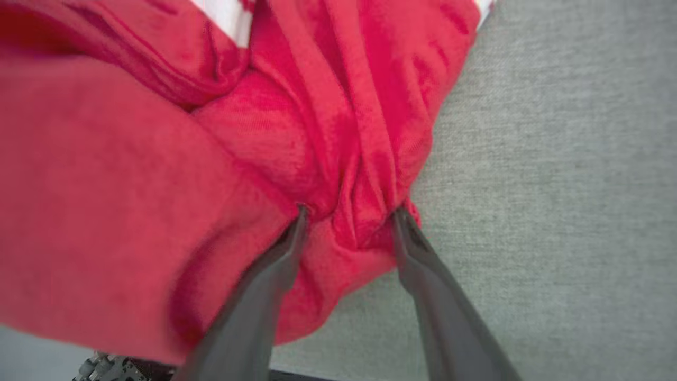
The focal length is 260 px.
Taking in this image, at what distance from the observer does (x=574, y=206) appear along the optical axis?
0.086 meters

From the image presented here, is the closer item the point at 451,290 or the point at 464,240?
the point at 451,290

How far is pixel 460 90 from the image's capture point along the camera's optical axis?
0.091m

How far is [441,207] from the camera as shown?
99 millimetres

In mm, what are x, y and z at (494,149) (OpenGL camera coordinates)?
(55, 14, -91)

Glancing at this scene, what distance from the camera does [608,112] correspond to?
79mm

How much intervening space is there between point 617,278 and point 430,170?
0.238 feet

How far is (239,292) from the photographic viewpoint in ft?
0.224

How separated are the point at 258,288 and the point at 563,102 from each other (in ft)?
0.365

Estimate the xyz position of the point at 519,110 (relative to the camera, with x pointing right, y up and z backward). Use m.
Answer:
(0.061, 0.027, -0.086)

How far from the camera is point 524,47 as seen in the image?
0.085 m

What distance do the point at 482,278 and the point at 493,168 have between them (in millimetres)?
42

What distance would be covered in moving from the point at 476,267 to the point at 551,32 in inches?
3.35

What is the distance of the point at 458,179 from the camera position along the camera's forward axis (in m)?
0.096

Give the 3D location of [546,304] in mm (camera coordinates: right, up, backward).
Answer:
(76, -42, -92)

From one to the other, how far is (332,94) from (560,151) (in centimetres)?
7.9

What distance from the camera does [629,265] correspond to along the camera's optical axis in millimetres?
82

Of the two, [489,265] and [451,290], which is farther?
[489,265]

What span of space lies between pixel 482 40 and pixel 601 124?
0.047 metres

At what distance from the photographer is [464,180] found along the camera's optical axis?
0.095 meters
